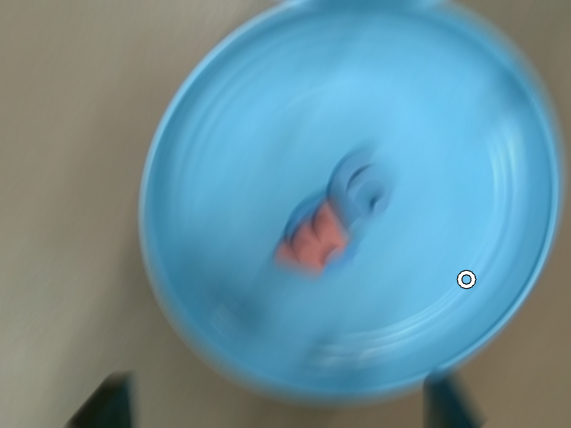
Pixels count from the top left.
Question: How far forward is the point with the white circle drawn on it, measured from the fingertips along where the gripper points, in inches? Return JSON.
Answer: {"answer_in": 4.1}

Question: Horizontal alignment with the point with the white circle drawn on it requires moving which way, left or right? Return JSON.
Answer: {"answer": "right"}

